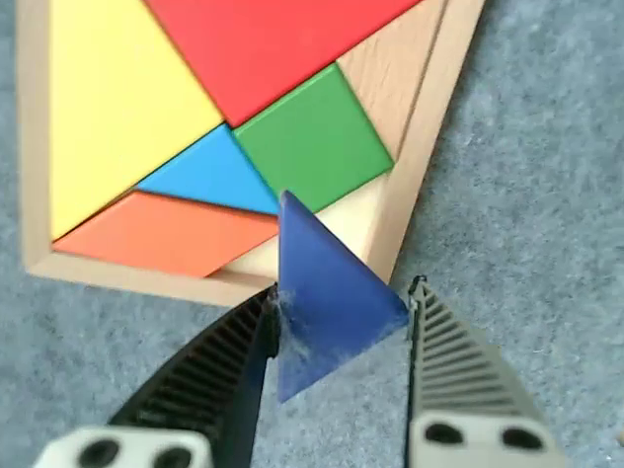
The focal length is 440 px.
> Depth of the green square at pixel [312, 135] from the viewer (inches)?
5.2 in.
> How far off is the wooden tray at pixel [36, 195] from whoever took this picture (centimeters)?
13.8 cm.
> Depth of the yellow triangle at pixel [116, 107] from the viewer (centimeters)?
12.7 cm.
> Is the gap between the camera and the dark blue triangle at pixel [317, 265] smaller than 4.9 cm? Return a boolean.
False
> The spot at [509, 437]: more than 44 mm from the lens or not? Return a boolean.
True
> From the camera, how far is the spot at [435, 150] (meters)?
0.143 m.
